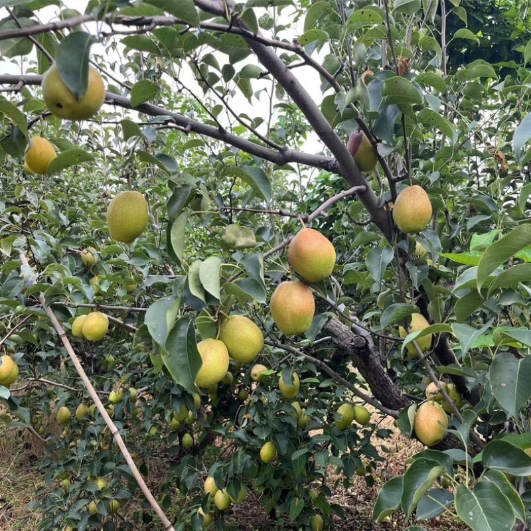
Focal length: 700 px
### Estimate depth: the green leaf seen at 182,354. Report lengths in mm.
937

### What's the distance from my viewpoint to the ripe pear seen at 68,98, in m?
0.899

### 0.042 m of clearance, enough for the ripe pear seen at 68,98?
No

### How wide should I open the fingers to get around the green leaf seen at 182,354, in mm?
49

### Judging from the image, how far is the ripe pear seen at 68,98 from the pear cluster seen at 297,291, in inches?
17.1

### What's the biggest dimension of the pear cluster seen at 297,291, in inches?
6.5

